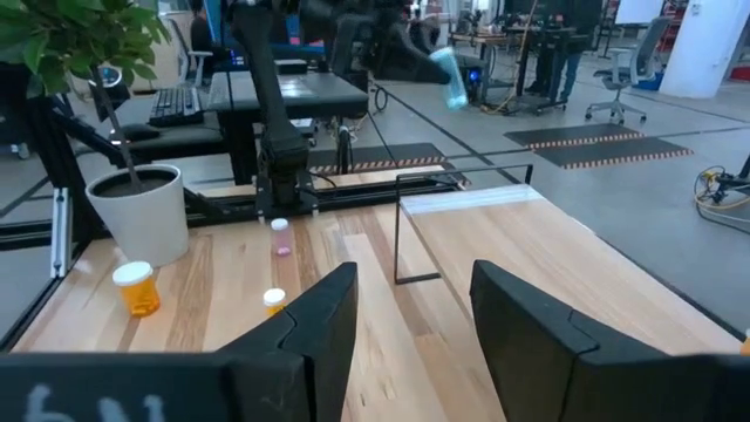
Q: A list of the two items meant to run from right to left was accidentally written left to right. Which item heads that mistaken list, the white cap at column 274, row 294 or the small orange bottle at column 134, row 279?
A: the small orange bottle
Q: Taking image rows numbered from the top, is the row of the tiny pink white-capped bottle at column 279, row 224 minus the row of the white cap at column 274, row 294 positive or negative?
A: negative
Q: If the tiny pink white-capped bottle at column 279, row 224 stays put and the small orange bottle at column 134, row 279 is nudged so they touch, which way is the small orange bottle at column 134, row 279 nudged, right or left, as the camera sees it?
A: right
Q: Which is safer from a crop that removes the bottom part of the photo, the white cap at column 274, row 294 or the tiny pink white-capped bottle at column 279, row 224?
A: the tiny pink white-capped bottle
